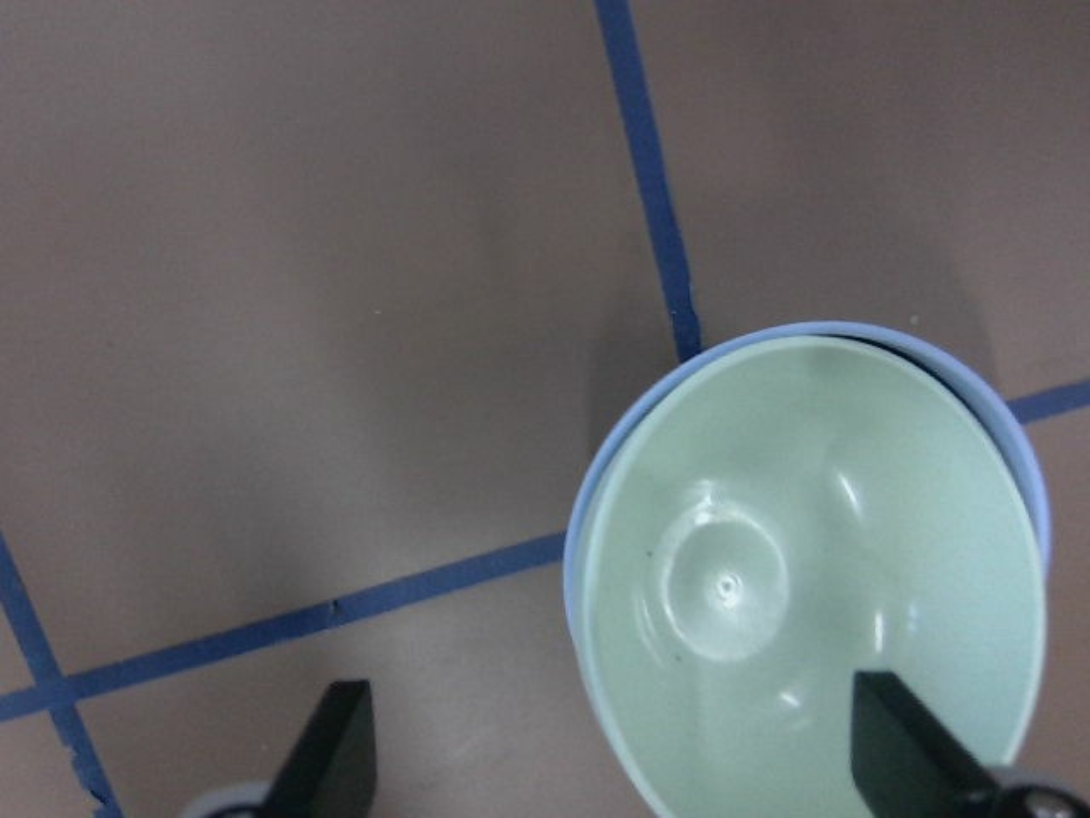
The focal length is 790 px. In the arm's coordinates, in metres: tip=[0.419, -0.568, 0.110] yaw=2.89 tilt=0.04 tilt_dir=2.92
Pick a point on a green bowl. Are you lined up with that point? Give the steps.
Green bowl: pixel (808, 520)
Spot straight below the gripper: (569, 538)
Offset right in the image ≈ 0.079 m
Offset up in the image ≈ 0.007 m
Image right, in the arm's axes = (cos(yaw), sin(yaw)) = (cos(2.89), sin(2.89)) = (-0.969, 0.249)
Image up, in the arm's axes = (-sin(yaw), cos(yaw)) = (-0.249, -0.969)
Move = offset right × image right + offset up × image up = 0.079 × (-0.969, 0.249) + 0.007 × (-0.249, -0.969) = (-0.078, 0.013) m
New position = tip + move = (0.419, -0.568) + (-0.078, 0.013) = (0.341, -0.555) m
Length of the move = √((-0.078)² + 0.013²) = 0.079 m
Lined up (within 0.02 m)? 0.079 ≥ 0.02, so no
